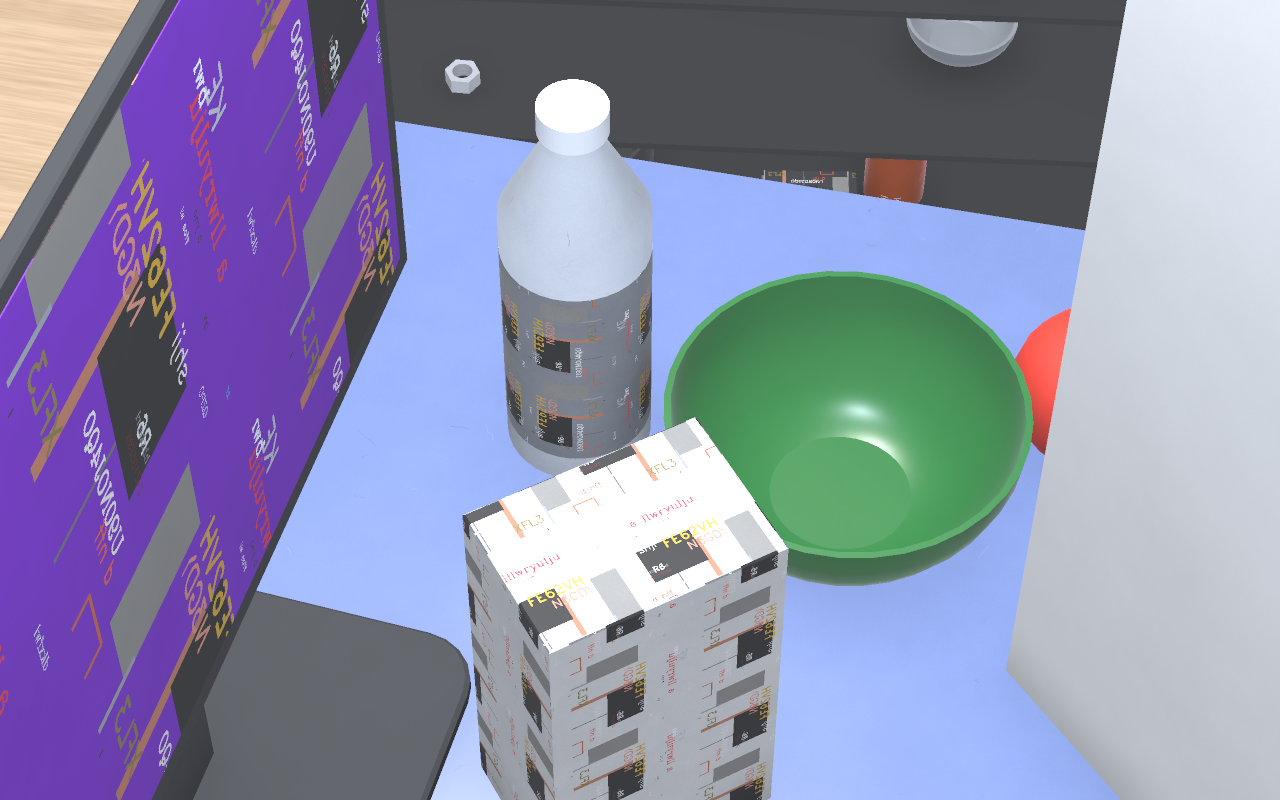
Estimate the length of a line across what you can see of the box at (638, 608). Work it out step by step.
Real span ≈ 11.9 cm
Edge pixels: (469, 608), (783, 608)
Span in the image = 783 - 469 = 314 px
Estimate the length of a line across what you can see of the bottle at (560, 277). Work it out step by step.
Real span ≈ 6.3 cm
Edge pixels: (500, 277), (651, 277)
Span in the image = 651 - 500 = 151 px
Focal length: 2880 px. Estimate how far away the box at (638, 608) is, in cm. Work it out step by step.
Distance from the camera = focal length * real span / span in the image = 2880 * 11.9 / 314 = 109.1 cm
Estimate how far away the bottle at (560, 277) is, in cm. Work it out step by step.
Distance from the camera = focal length * real span / span in the image = 2880 * 6.3 / 151 = 120.2 cm
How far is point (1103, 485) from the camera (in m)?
1.076
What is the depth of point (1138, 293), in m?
0.995
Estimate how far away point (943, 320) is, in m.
1.275
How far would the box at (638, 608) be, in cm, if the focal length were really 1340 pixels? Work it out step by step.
Distance from the camera = focal length * real span / span in the image = 1340 * 11.9 / 314 = 50.8 cm
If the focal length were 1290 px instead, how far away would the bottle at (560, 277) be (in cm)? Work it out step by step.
Distance from the camera = focal length * real span / span in the image = 1290 * 6.3 / 151 = 53.8 cm
